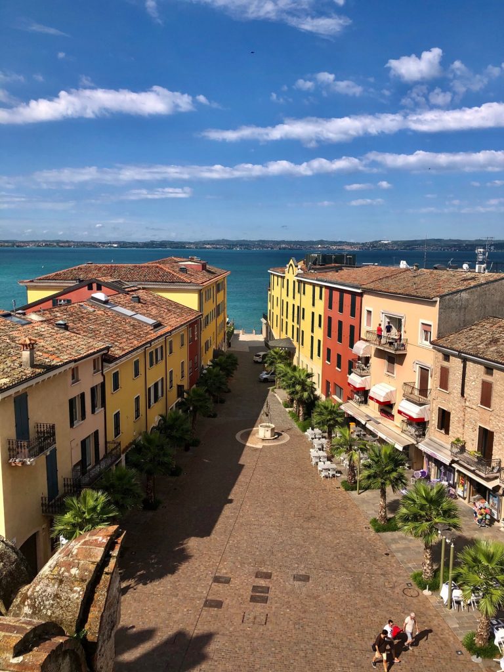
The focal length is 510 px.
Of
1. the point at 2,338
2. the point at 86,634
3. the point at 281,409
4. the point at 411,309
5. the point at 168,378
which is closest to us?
the point at 86,634

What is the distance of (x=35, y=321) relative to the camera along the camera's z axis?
28406 millimetres

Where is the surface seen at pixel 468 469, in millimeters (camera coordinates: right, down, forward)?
(11819, 7299, 27922)

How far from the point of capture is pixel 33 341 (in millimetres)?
20938

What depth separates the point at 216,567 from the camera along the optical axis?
23656 millimetres

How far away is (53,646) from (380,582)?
2134 centimetres

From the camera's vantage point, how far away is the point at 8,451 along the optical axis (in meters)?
19.5

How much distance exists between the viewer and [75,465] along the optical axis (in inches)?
998

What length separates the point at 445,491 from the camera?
22828mm

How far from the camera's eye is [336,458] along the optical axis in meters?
38.7

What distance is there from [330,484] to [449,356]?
11.3 metres

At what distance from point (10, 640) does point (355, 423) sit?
1559 inches

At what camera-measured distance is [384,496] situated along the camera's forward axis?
1086 inches

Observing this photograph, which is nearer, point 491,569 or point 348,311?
point 491,569

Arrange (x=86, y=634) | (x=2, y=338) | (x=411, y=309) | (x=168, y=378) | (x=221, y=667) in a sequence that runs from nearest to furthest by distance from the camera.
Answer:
(x=86, y=634) < (x=221, y=667) < (x=2, y=338) < (x=411, y=309) < (x=168, y=378)

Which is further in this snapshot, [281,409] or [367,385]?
[281,409]

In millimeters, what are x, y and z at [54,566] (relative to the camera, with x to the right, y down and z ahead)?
(-2263, 2648, 5863)

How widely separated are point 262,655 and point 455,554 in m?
11.4

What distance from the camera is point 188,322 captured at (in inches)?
1807

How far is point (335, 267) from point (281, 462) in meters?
31.1

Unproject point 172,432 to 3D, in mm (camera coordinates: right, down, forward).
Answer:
(-5063, 6105, 32438)

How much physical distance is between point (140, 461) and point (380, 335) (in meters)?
18.9

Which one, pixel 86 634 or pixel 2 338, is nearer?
pixel 86 634
